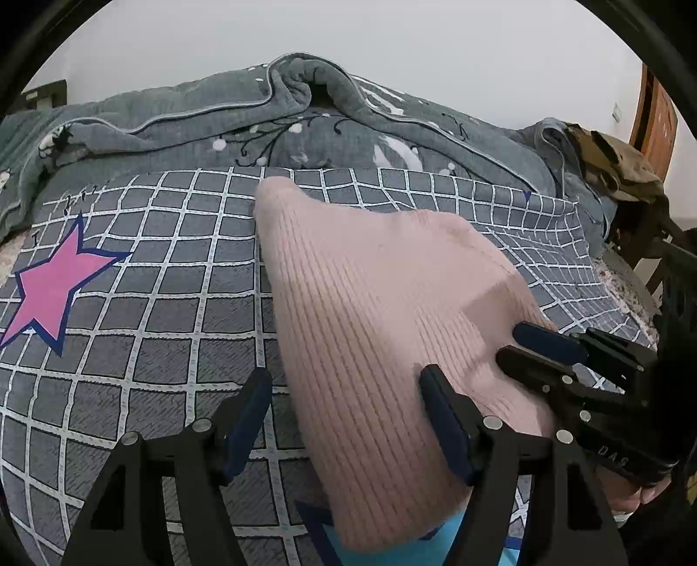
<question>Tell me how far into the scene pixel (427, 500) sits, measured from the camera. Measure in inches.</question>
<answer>3 inches</answer>
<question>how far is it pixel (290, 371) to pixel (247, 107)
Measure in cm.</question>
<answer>37 centimetres</answer>
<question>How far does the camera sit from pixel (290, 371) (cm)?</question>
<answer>11 centimetres</answer>
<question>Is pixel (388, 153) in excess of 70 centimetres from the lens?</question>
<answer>no</answer>
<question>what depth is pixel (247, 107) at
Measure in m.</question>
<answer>0.29 metres</answer>
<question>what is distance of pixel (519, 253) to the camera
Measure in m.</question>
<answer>0.34 metres</answer>
